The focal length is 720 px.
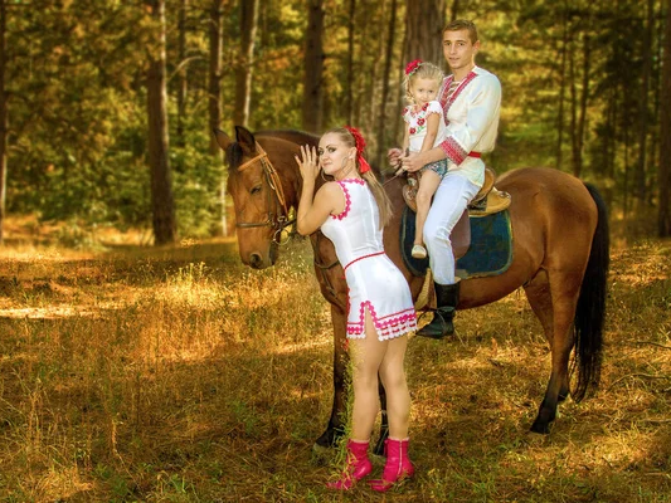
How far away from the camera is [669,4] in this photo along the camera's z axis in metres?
13.9

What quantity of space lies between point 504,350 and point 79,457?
4.23 m

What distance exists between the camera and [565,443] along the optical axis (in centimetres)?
546

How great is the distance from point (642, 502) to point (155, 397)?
12.1 ft

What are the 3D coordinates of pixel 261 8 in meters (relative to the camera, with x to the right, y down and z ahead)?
(-2.73, -8.97, 26.51)

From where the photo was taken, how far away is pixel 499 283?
563cm

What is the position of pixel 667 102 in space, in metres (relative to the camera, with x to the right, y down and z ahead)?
(6.27, -2.81, 13.74)

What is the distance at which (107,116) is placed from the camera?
1831cm

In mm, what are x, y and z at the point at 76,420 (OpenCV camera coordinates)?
(-2019, 1318, 5578)

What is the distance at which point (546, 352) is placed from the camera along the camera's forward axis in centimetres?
722

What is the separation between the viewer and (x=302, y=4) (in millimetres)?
27153

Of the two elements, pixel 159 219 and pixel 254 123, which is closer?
pixel 159 219

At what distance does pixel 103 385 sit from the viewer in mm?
5838

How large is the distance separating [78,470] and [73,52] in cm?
1427

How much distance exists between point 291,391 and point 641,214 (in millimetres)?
15284

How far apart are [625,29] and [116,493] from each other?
2176cm

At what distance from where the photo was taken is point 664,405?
19.1ft

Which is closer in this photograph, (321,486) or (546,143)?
(321,486)

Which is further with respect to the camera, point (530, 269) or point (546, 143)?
point (546, 143)

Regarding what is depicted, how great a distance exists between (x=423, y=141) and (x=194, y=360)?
321cm

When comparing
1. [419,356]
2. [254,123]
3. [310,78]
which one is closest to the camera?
[419,356]

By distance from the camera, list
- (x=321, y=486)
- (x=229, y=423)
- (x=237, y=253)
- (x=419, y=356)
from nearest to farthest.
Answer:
(x=321, y=486)
(x=229, y=423)
(x=419, y=356)
(x=237, y=253)

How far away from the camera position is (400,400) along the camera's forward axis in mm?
4458
